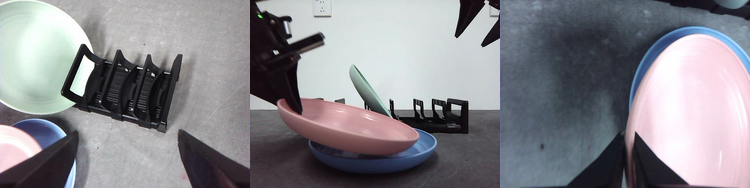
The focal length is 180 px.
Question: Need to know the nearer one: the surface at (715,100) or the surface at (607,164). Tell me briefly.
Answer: The surface at (607,164), I think.

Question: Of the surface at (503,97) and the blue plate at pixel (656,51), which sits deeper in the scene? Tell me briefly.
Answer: Farther: the blue plate at pixel (656,51)

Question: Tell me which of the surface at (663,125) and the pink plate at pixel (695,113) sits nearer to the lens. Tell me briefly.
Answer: The surface at (663,125) is the nearer one.

